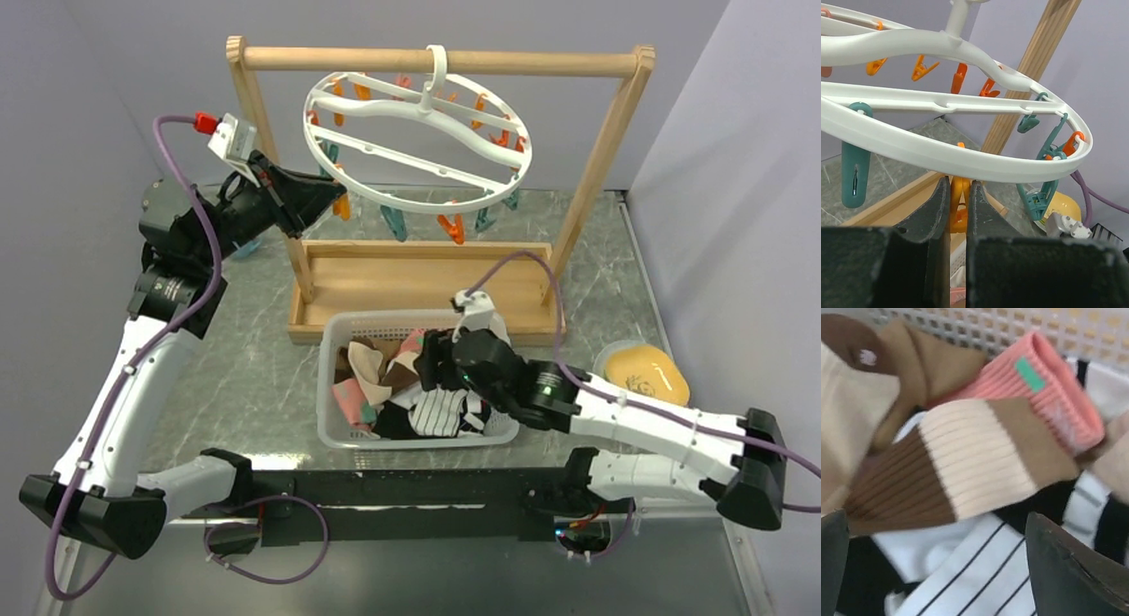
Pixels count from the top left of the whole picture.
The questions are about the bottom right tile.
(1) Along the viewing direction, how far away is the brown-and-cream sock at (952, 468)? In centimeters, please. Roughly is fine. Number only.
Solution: 23
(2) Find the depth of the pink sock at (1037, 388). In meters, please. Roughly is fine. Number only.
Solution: 0.26
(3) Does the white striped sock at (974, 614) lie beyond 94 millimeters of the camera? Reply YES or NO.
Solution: YES
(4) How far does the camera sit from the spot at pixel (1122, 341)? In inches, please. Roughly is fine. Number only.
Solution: 9
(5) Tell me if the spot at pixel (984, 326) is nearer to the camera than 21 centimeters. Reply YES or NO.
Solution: NO
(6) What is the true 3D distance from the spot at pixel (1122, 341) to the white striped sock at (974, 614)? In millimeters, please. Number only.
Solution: 166
